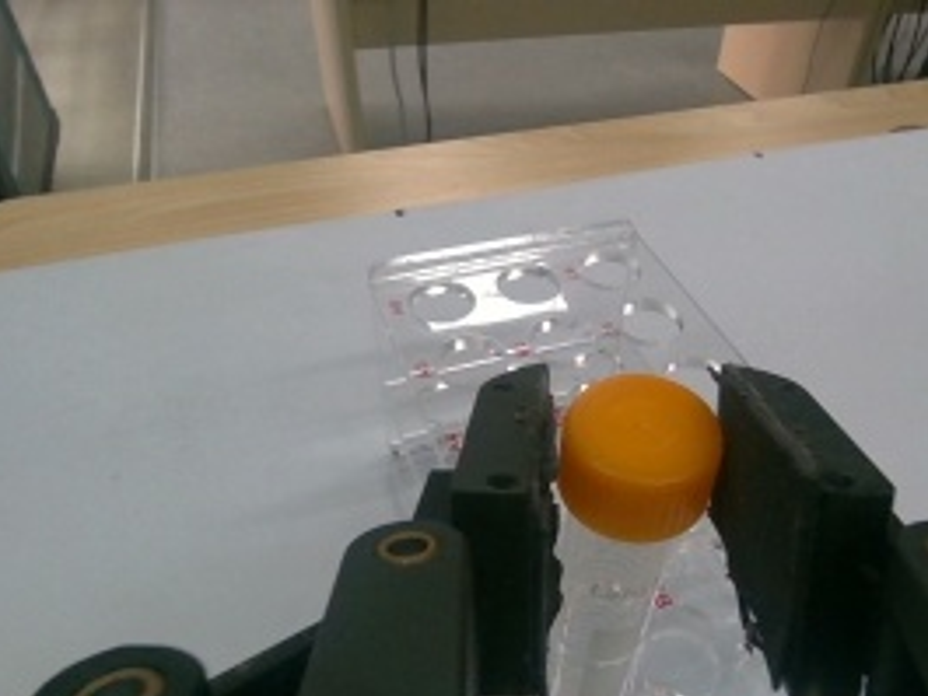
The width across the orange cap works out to 0.7 inches.
